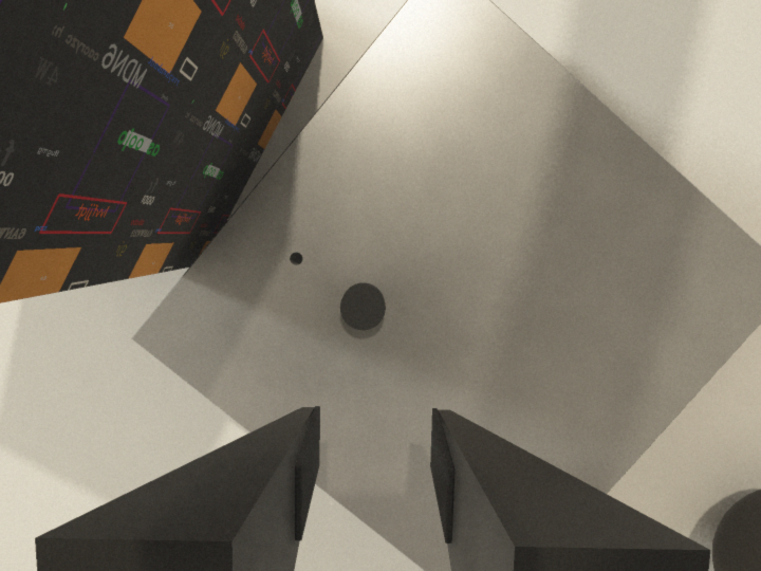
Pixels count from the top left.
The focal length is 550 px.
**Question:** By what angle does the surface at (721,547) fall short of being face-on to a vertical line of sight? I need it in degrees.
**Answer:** 76°.

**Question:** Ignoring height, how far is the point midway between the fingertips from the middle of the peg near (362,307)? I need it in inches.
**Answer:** 1.1in.

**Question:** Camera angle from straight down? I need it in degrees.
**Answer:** 6°.

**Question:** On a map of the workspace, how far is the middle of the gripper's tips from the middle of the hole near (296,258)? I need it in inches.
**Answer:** 2.0in.

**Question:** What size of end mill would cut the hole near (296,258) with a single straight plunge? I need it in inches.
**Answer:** 0.2in.

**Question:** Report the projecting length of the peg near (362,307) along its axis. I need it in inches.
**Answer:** 0.4in.

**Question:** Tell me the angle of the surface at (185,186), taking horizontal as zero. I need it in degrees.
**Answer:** 90°.

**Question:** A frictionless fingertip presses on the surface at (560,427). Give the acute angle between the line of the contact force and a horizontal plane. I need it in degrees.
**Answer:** 90°.

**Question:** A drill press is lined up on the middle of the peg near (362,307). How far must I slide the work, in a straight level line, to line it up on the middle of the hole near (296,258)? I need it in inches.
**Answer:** 1.1in.

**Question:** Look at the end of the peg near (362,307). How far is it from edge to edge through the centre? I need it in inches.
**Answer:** 0.6in.

